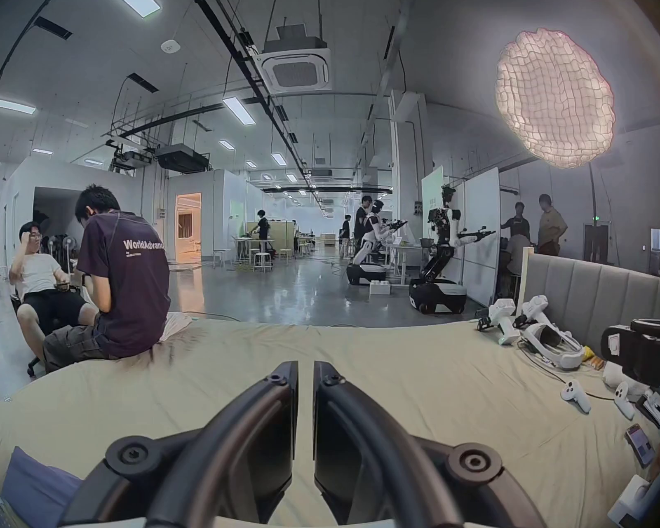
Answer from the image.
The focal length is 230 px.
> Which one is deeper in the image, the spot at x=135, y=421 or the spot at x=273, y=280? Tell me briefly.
The spot at x=273, y=280, I'd say.
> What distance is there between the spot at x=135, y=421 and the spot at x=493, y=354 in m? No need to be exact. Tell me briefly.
Just about 1.1m.
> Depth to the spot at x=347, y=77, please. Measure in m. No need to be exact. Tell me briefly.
Roughly 4.5m from the viewpoint.
